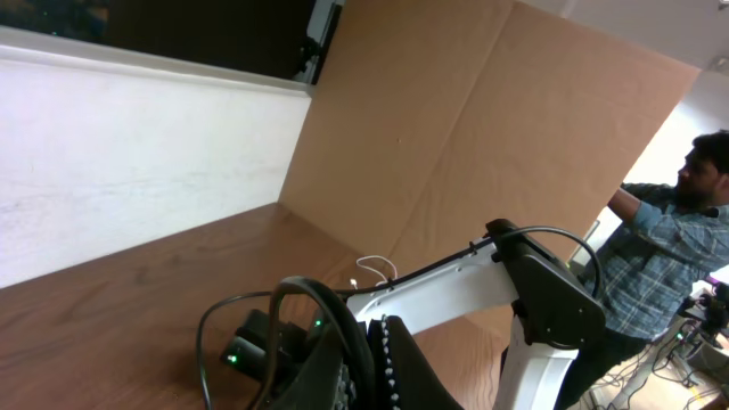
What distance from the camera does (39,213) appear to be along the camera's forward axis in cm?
56.2

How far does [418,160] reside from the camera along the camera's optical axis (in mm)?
1012

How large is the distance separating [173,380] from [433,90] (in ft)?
2.739

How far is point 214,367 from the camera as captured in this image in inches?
23.61

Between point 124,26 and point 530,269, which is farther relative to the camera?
point 124,26

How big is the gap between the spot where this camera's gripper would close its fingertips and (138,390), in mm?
578

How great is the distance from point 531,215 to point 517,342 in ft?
1.959

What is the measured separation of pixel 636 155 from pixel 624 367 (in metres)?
2.332

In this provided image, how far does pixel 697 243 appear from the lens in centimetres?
118.8

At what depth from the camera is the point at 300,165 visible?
3.797 ft

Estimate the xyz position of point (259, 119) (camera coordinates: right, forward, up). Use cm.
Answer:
(-27.1, 92.6, 21.9)

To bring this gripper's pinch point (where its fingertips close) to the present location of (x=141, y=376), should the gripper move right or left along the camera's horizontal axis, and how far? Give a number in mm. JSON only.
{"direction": "left", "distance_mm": 330}

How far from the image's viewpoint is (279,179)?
1.178m

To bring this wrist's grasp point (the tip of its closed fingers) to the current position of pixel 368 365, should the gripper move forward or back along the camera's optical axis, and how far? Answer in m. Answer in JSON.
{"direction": "back", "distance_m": 0.019}

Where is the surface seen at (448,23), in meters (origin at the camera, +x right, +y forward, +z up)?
(0.200, 0.912, 0.453)

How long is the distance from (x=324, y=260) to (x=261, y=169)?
0.314m

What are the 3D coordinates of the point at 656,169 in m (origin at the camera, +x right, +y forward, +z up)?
(2.423, 3.068, 0.312)

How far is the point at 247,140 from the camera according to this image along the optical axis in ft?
3.064

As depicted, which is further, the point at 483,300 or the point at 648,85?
the point at 648,85

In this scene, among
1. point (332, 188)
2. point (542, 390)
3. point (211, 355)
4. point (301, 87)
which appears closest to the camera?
point (542, 390)

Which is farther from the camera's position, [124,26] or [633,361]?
[633,361]

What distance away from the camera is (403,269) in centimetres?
110.1

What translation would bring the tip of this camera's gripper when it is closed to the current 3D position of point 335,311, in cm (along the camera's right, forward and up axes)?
(-0.6, -1.0, 0.9)

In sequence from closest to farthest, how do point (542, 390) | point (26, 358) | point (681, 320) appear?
point (542, 390) < point (26, 358) < point (681, 320)

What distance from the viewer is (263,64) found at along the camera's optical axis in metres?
1.096

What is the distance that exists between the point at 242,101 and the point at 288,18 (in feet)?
1.424

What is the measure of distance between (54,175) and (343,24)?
0.766 metres
